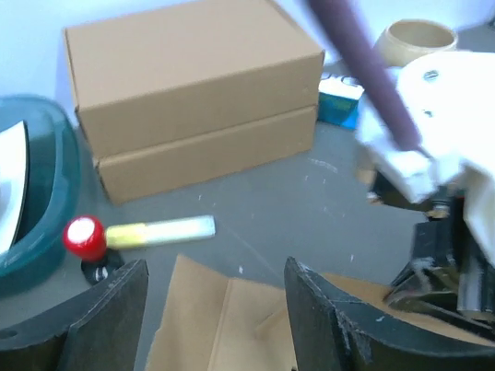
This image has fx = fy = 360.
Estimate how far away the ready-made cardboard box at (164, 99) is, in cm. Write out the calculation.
Real size ~ 25.5 cm
Edges: (78, 119), (322, 63)
Size in the image = sqrt((322 - 78)**2 + (119 - 63)**2) = 250 px
Depth = focal length * real size / size in the image = 360 * 25.5 / 250 = 36.7 cm
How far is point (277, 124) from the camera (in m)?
0.41
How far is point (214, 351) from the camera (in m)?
0.31
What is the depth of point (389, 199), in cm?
13.3
